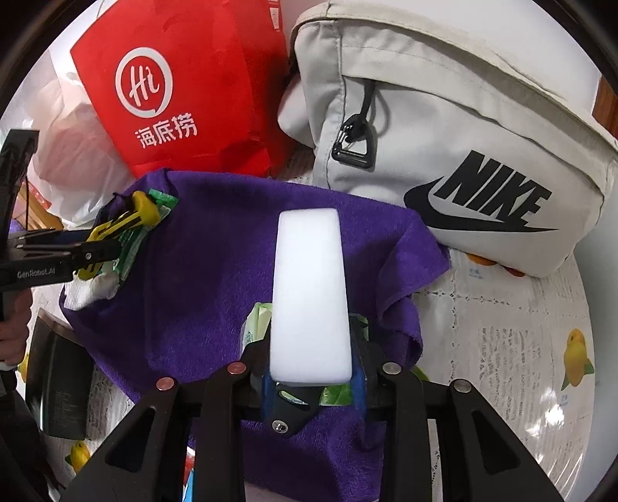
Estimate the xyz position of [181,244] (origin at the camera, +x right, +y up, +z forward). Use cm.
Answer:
(-13.2, 1.8, 21.0)

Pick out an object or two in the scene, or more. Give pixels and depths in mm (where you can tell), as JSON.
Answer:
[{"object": "fruit-print tablecloth", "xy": [522, 348]}, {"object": "white foam sponge", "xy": [309, 294], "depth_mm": 90}, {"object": "pouch", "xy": [134, 243], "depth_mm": 204}, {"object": "grey Nike bag", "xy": [464, 135], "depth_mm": 111}, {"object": "towel", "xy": [216, 263], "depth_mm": 196}, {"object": "small green wipe packet", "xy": [257, 321], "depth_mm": 138}]

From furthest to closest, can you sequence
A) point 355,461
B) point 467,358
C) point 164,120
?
point 164,120 → point 467,358 → point 355,461

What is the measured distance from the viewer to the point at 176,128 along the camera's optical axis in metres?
0.185

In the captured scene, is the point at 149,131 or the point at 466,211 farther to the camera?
the point at 149,131

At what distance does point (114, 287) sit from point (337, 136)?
0.248 meters

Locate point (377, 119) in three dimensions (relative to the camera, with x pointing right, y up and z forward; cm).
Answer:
(4.2, 9.5, 13.4)

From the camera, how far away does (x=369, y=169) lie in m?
0.157

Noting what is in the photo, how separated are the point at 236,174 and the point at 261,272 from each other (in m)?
0.102

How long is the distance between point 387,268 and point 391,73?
0.427ft

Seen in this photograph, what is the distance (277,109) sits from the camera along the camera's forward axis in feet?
0.654

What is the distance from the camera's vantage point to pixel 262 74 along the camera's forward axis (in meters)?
0.160

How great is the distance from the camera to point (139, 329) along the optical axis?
0.164 m

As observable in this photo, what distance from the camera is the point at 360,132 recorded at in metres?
0.145

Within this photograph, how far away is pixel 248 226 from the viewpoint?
213 millimetres

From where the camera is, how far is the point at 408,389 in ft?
0.203

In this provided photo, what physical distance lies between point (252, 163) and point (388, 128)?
0.144m
